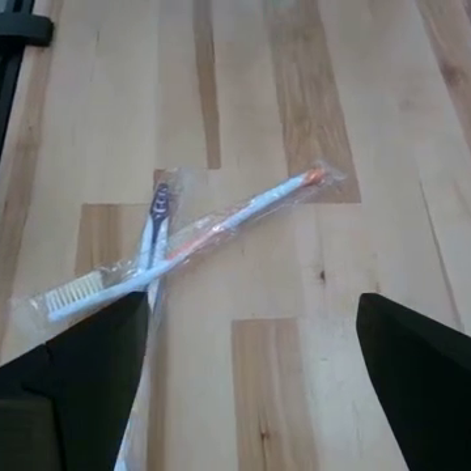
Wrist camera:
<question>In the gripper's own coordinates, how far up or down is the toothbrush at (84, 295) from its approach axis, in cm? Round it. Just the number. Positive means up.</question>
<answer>-5</answer>
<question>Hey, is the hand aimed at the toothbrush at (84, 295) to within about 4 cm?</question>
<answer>nope</answer>
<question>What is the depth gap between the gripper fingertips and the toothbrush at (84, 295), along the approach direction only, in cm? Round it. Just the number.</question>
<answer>9</answer>
